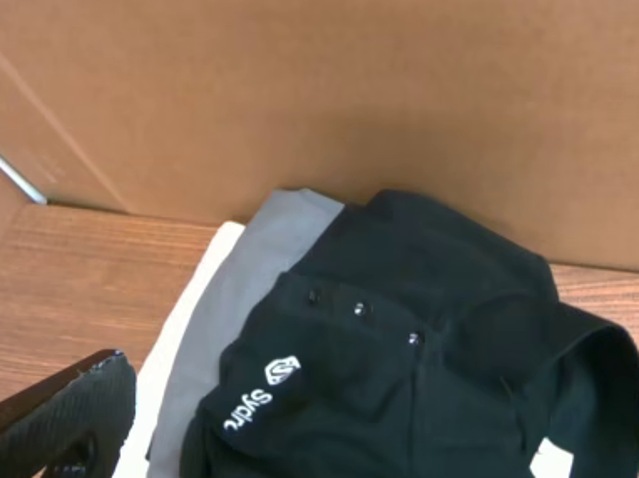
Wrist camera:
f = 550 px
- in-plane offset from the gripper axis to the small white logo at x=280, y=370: 2.7in left, then 6.8in down.
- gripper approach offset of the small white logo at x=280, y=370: 7.0in.
